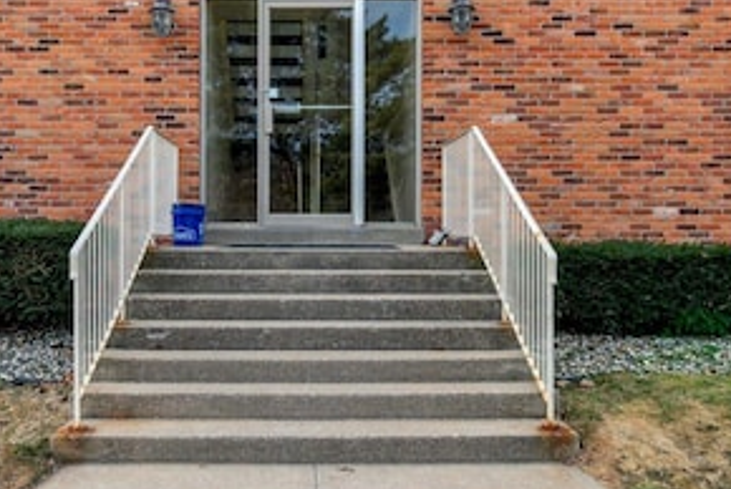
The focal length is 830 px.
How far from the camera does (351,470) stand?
15.8 feet

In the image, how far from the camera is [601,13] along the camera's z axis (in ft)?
26.2

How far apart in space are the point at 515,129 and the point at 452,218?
127cm

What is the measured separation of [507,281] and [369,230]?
2.49 m

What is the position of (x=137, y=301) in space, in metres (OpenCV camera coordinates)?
(-1.65, 0.40, 5.93)

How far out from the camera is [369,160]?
27.5 ft

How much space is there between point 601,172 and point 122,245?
15.3 ft

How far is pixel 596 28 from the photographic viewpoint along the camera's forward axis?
801 cm

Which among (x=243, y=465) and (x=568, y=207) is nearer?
(x=243, y=465)

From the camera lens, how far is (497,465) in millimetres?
4965

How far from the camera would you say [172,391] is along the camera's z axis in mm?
5151

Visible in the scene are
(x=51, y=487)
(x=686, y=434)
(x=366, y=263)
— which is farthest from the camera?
(x=366, y=263)

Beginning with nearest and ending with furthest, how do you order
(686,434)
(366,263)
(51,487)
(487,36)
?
(51,487)
(686,434)
(366,263)
(487,36)

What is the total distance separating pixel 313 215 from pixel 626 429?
393 cm

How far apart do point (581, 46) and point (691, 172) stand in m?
1.62

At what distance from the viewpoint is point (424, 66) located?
7.97 metres

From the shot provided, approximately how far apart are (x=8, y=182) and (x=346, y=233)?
3.33m

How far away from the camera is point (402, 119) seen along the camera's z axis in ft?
27.1

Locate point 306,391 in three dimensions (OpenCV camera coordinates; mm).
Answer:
(-380, 891, 5226)

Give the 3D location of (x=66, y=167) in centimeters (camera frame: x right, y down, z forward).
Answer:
(-290, -75, 779)

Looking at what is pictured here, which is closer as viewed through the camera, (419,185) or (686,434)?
(686,434)

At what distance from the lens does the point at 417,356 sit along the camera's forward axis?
5.55m

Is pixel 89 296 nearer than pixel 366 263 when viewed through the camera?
Yes
